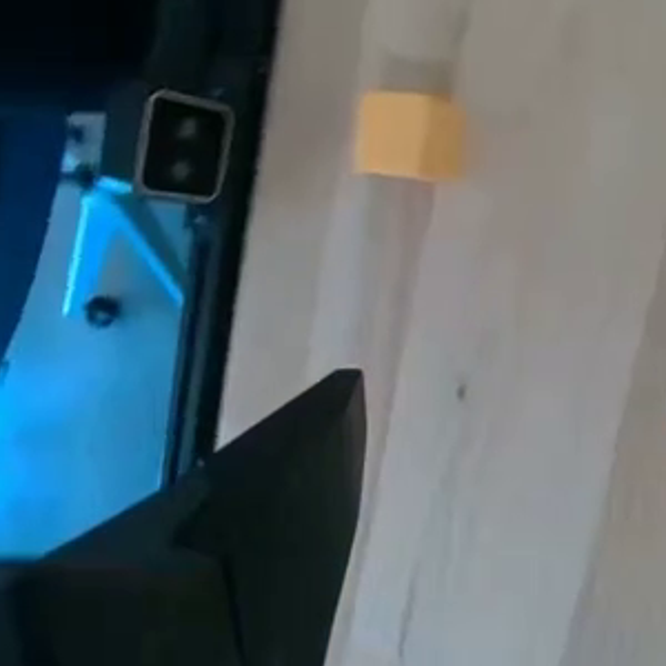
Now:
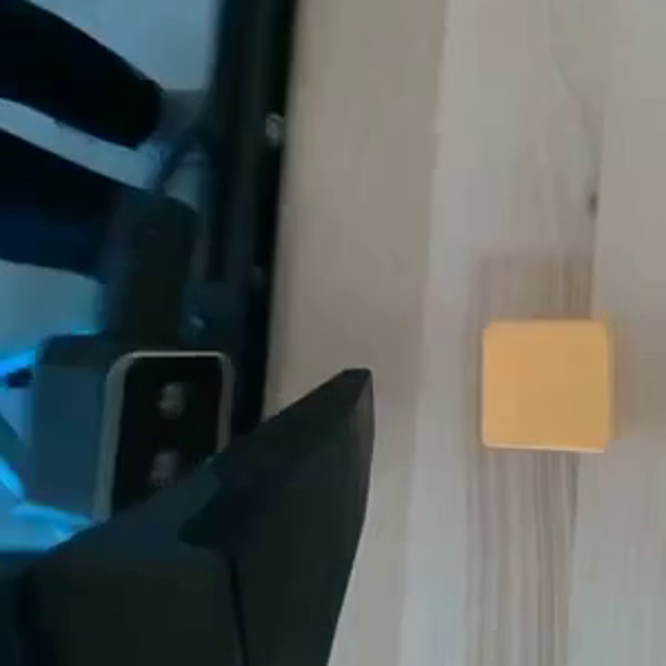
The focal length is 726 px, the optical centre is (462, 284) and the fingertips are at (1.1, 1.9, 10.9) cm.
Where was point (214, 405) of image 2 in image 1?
[218, 140]
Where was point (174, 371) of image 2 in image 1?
[190, 110]
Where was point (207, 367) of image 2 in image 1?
[216, 115]
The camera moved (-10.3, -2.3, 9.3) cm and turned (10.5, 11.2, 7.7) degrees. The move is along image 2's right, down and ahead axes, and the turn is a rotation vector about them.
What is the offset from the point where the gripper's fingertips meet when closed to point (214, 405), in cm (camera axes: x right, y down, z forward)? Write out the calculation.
Match in image 1: (218, 140)
Lens distortion: small
With the camera's turn undone = (218, 140) rotated by (-10.5, -11.2, -7.7) degrees = (42, 314)
Disparity in x = 42 - 214 = -172 px
Pixels from centre = 42 - 462 = -420 px
Depth = (focal length * move right - pixels from centre * move ahead) / disparity = (726 * (-10.3) - (-420) * 9.3) / (-172) = (-7477.8 - (-3906)) / (-172) = -3571.8 / (-172) = 20.8 cm
Right of the camera = (x - centre x) * depth / focal length = (214 - 462) * 20.8 / 726 = -7.1 cm
Down from the camera = (y - centre y) * depth / focal length = (405 - 284) * 20.8 / 726 = 3.5 cm
Offset = (right, down, depth) - fingertips = (-7.1, 3.5, 20.8) - (1.1, 1.9, 10.9) = (-8.2, 1.6, 9.9) cm
Between the fingers? no
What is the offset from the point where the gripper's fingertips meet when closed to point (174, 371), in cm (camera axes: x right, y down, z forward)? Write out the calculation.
Match in image 1: (190, 110)
Lens distortion: small
With the camera's turn undone = (190, 110) rotated by (-10.5, -11.2, -7.7) degrees = (8, 286)
Disparity in x = 8 - 174 = -166 px
Pixels from centre = 8 - 462 = -454 px
Depth = (focal length * move right - pixels from centre * move ahead) / disparity = (726 * (-10.3) - (-454) * 9.3) / (-166) = (-7477.8 - (-4222.2)) / (-166) = -3255.6 / (-166) = 19.6 cm
Right of the camera = (x - centre x) * depth / focal length = (174 - 462) * 19.6 / 726 = -7.8 cm
Down from the camera = (y - centre y) * depth / focal length = (371 - 284) * 19.6 / 726 = 2.3 cm
Offset = (right, down, depth) - fingertips = (-7.8, 2.3, 19.6) - (1.1, 1.9, 10.9) = (-8.9, 0.4, 8.7) cm
Between the fingers? no
